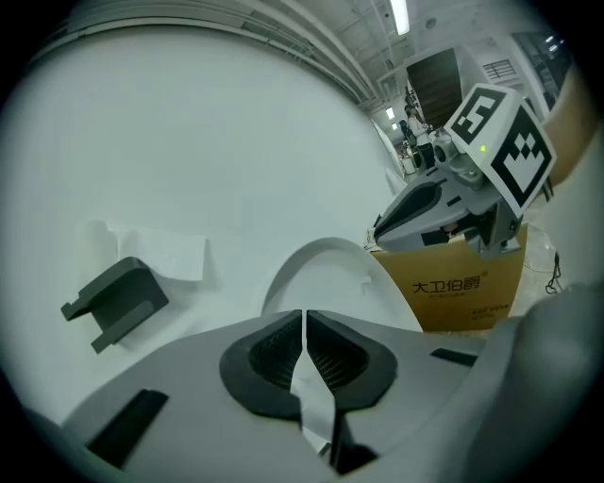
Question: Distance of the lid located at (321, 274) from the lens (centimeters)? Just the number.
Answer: 26.8

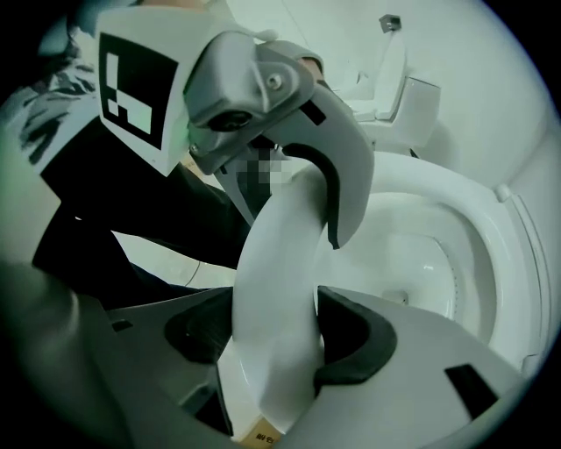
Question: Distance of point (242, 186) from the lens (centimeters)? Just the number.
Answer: 11.7

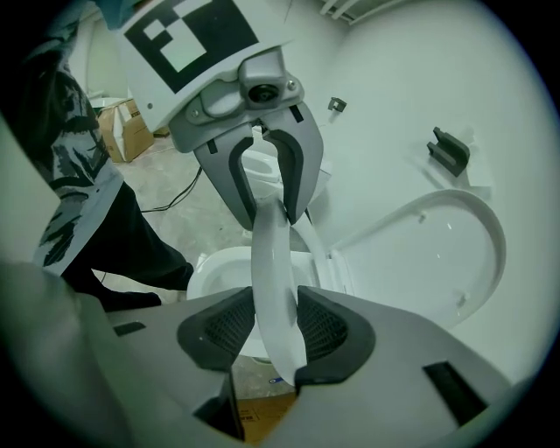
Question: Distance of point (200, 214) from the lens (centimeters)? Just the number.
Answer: 90.6

